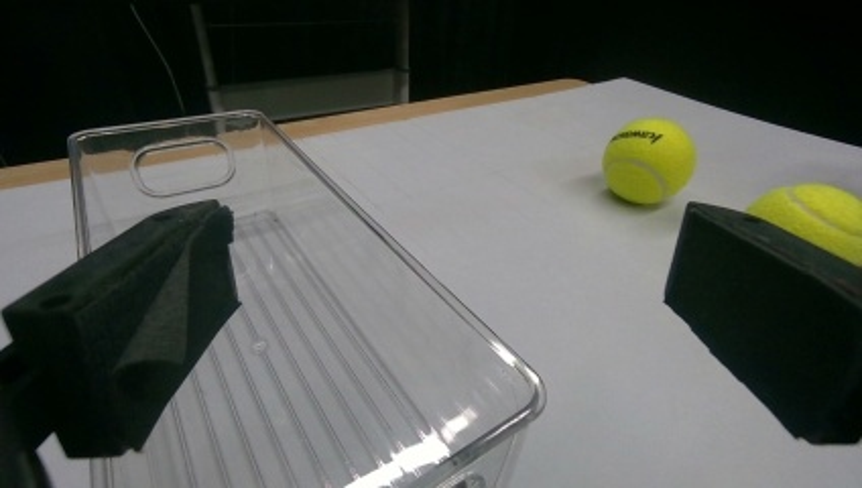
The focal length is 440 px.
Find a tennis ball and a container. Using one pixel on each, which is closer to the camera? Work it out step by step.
Tennis ball: at (651, 151), depth: about 31.5 cm
Container: at (354, 389), depth: about 19.2 cm
Depths: 19.2 < 31.5
Closer: container
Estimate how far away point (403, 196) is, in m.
0.343
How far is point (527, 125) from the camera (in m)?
0.496
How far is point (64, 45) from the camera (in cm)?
121.9
